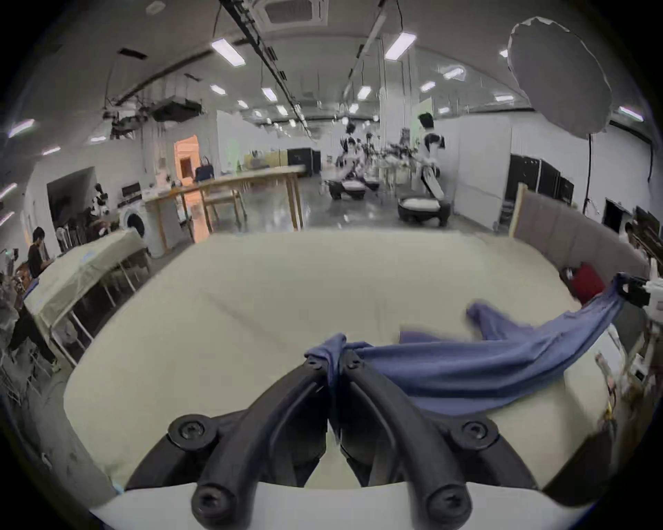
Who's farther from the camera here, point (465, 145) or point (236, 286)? point (465, 145)
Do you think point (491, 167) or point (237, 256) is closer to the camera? point (237, 256)
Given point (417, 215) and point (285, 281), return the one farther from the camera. point (417, 215)
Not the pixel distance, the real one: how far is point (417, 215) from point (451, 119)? 2.08 m
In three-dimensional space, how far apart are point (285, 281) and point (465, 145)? 3.37 m
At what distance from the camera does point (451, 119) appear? 2.31 m
